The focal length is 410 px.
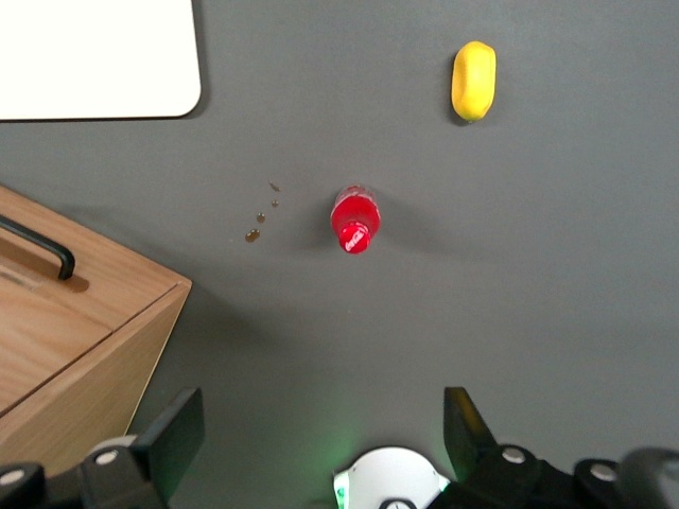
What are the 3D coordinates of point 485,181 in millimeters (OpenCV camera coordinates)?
(179, -93, 519)

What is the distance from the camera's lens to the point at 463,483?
81 mm

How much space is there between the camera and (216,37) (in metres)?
0.48

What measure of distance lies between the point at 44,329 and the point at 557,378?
2.101 ft

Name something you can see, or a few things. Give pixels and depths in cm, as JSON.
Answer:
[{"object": "wooden drawer cabinet", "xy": [73, 328], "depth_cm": 38.1}, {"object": "empty cream tray", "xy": [98, 59], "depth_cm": 48.5}, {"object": "small red coke bottle", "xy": [353, 221], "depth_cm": 36.7}]

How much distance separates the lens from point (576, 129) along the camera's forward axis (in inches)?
19.62

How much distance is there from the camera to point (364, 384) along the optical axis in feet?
2.00

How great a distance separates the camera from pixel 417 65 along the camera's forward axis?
1.580ft

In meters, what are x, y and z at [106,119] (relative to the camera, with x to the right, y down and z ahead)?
(-0.299, -0.170, 0.508)

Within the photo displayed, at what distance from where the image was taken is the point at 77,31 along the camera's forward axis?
0.48m

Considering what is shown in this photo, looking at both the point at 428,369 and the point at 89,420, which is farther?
the point at 428,369

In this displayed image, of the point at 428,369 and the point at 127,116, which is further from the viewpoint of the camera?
the point at 428,369

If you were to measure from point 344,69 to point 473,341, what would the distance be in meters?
0.41

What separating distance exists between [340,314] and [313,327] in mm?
43

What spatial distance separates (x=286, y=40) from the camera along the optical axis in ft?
1.57

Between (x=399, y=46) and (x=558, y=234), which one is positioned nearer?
(x=399, y=46)

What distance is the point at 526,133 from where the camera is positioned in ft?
1.64

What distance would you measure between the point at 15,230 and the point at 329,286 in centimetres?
35.7
